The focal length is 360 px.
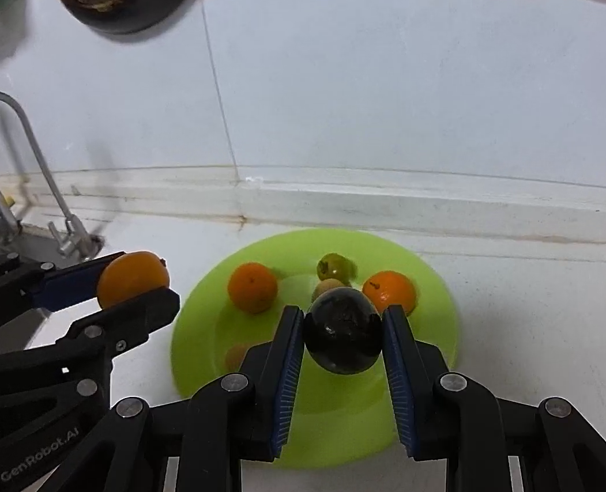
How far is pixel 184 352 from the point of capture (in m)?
0.257

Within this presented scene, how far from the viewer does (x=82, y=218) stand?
1.552 ft

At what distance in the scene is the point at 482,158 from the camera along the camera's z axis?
0.289 m

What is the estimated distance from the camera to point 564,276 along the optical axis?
0.878ft

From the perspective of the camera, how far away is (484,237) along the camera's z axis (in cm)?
32.5

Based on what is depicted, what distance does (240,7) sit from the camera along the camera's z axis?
0.255m

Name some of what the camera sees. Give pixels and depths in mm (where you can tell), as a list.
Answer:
- lime-green plate (430, 285): 269 mm
- curved tap (36, 143)

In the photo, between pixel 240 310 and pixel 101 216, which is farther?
pixel 101 216

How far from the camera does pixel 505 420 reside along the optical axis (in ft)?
0.205

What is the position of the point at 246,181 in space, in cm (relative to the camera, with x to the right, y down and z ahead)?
(-6.3, -7.0, 38.3)

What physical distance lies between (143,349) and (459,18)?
380 mm

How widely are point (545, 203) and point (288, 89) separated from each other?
0.270 m

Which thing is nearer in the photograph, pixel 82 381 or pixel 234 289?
pixel 82 381

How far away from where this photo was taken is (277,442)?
0.223 feet

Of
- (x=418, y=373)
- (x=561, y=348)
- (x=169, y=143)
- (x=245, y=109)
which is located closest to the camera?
(x=418, y=373)

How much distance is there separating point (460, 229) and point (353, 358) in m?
0.266

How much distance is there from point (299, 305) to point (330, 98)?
0.598 ft

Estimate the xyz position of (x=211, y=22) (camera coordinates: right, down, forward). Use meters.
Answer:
(-0.090, -0.201, 0.271)
